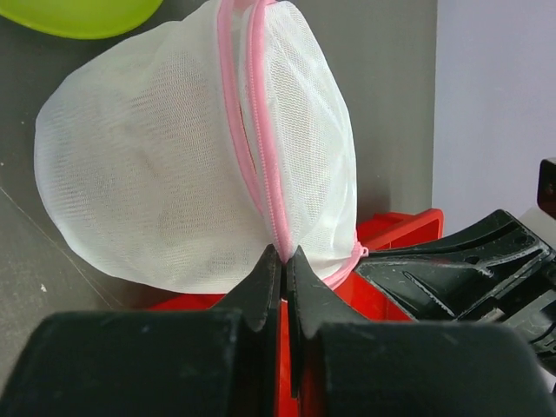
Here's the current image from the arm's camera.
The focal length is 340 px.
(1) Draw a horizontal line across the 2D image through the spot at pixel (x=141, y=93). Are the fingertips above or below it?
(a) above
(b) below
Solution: b
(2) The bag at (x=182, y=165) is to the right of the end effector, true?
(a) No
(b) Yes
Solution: a
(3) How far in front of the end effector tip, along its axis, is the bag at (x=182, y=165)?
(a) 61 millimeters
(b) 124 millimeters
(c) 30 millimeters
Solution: c
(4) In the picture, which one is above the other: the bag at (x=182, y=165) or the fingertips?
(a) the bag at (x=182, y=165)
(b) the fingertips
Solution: a
